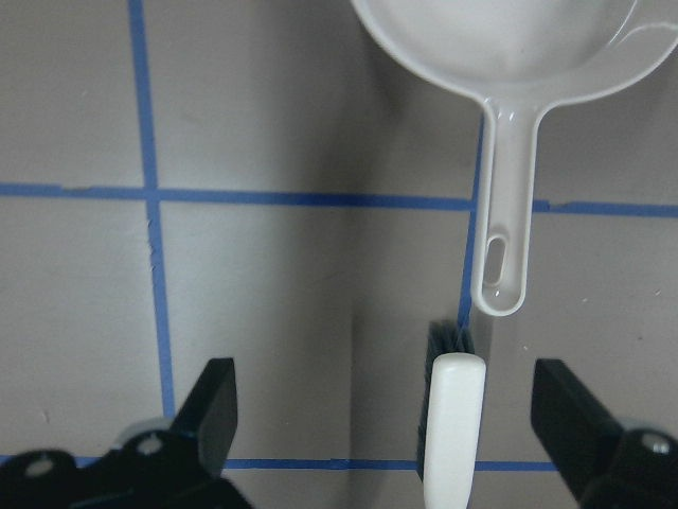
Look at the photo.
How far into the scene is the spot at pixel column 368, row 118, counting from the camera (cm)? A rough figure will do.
35 centimetres, roughly.
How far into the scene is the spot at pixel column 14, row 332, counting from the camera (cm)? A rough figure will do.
39 centimetres, roughly.
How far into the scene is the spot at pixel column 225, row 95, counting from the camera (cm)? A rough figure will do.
34 centimetres, roughly.
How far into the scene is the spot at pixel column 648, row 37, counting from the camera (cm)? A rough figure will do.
30 centimetres, roughly.
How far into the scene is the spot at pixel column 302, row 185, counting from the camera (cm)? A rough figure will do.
36 centimetres, roughly.
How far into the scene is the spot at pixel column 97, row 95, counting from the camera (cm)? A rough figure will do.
34 centimetres, roughly.
